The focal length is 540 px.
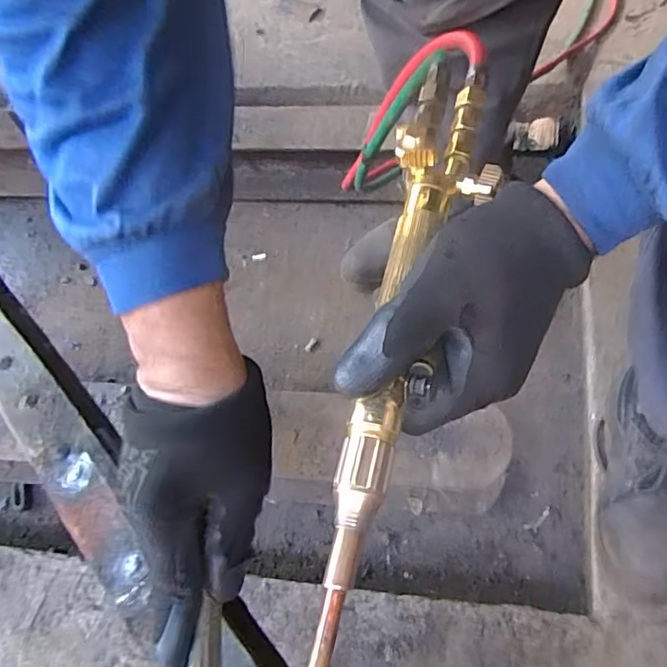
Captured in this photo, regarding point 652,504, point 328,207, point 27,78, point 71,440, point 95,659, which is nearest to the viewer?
point 27,78

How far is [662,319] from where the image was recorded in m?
0.491

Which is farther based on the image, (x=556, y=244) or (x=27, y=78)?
(x=27, y=78)

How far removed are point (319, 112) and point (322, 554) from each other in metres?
0.821

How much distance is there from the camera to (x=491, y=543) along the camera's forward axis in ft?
2.460

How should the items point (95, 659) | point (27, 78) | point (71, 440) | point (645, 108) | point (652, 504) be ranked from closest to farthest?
point (645, 108) → point (27, 78) → point (71, 440) → point (652, 504) → point (95, 659)

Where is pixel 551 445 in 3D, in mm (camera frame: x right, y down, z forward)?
(348, 180, 806)

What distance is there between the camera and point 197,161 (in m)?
0.309

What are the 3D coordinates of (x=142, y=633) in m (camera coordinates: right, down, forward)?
(-0.125, 0.203, 0.367)

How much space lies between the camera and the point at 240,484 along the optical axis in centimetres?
32.3

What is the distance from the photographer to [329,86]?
128.6 centimetres

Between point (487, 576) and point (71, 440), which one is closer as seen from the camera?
point (71, 440)

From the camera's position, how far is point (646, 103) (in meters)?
0.231

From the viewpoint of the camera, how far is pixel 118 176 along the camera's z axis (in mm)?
295

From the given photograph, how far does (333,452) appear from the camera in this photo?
0.736m

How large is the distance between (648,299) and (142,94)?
46.5 centimetres

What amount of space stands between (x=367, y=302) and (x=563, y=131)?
1.887 feet

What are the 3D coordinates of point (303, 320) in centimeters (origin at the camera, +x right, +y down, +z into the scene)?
(-4.7, -1.6, 103.4)

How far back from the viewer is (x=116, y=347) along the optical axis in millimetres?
1088

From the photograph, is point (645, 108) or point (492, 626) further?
point (492, 626)

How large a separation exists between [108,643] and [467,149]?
70.0cm

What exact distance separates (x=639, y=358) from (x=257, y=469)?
1.349ft

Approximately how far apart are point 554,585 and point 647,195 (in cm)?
64.3
